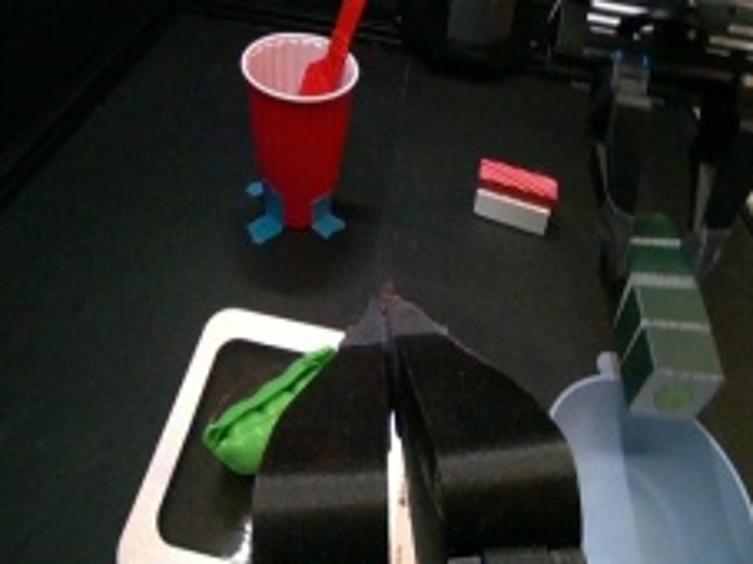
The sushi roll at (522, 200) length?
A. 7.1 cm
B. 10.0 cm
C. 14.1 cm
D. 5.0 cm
A

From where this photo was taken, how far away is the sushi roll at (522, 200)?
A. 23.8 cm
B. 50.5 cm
B

